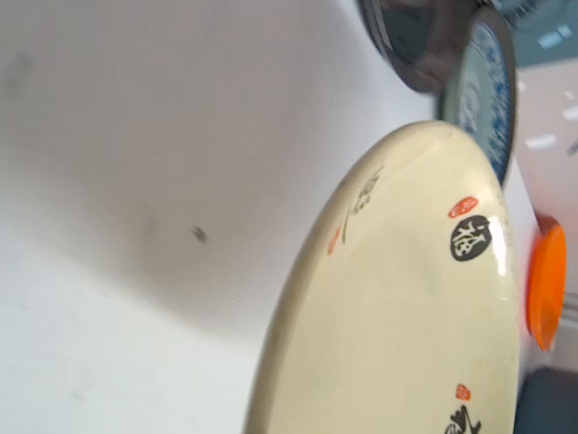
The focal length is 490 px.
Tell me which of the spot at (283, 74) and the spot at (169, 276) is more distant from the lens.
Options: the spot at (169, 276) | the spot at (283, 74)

the spot at (283, 74)

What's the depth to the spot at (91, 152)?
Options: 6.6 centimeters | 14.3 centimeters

14.3 centimeters

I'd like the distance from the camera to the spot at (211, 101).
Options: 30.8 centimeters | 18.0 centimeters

18.0 centimeters

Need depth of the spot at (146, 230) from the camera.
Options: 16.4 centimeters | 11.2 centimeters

16.4 centimeters

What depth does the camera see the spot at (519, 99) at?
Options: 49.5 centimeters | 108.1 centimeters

49.5 centimeters

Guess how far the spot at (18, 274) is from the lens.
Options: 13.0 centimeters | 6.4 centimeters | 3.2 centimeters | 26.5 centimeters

13.0 centimeters

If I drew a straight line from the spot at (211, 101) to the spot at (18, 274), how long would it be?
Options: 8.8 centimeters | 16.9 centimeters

8.8 centimeters

